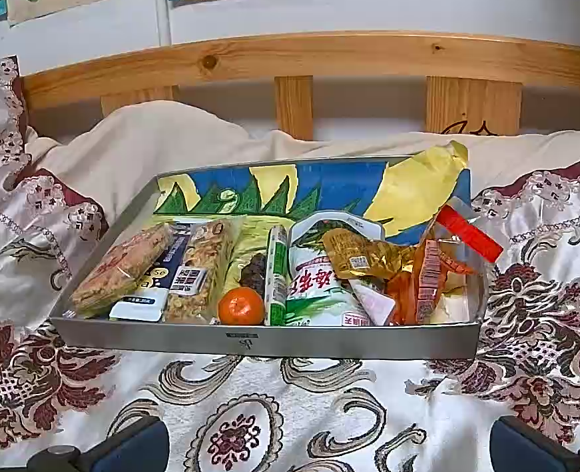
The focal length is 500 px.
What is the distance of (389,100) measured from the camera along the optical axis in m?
0.616

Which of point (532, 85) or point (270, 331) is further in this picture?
point (532, 85)

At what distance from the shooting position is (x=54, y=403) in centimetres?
33.6

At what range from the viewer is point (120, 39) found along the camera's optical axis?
0.696 metres

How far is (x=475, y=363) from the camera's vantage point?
291 mm

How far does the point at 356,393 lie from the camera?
0.310m

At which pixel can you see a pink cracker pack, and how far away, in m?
(124,271), 0.404 m

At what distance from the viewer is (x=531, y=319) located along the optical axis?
33.2 centimetres

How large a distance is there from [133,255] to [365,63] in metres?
0.357

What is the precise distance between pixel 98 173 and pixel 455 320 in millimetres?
445

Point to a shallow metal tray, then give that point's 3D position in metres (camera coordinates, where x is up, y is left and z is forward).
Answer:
(271, 343), at (-0.076, 0.014, 0.352)

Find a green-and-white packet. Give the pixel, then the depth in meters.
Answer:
[321, 285], 0.387 meters

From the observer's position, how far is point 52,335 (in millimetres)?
407

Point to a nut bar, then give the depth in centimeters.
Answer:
(199, 271), 41.3 centimeters

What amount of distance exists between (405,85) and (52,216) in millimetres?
445

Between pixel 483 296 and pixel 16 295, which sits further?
pixel 16 295

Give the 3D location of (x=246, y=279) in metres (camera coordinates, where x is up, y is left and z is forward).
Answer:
(-0.037, 0.038, 0.424)

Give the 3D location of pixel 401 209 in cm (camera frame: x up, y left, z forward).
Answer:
(2.7, -11.1, 49.2)

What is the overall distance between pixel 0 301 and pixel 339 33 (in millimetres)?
478

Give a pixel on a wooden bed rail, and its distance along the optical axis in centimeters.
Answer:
[351,55], 58.1 centimeters

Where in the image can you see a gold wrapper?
(367, 258)

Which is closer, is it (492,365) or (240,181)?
(492,365)

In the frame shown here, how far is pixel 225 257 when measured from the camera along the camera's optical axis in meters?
0.445
